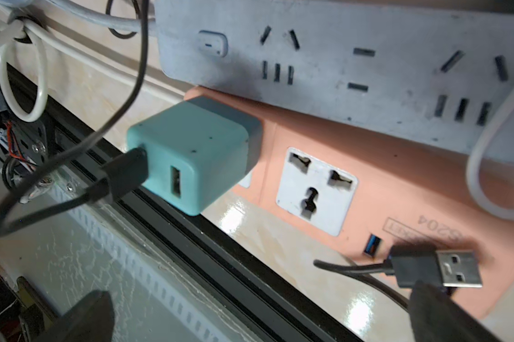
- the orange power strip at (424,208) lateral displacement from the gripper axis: Right: 6.4 cm.
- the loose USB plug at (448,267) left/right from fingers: Right: 7.1 cm.
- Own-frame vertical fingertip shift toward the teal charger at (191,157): Up.
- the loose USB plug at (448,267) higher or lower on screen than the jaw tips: Higher.
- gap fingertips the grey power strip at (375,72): 8.7 cm.
